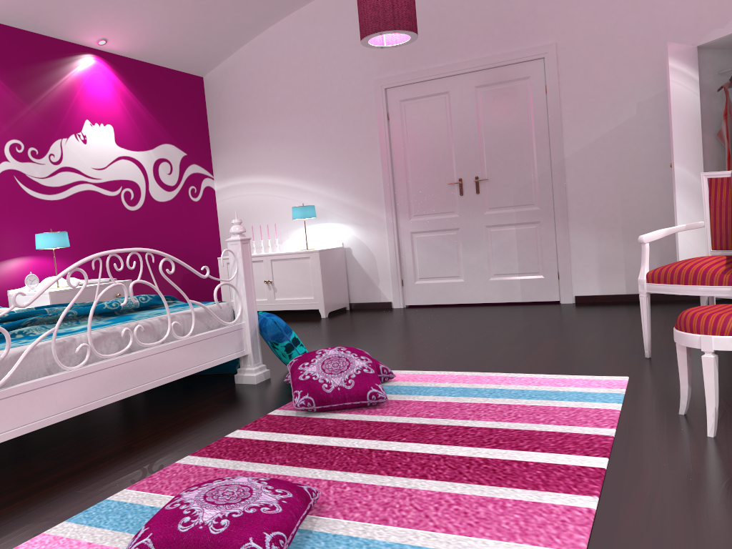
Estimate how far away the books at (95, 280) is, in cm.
489.5
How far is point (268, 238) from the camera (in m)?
6.17
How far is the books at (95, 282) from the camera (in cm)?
487.6
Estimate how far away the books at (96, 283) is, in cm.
490.1
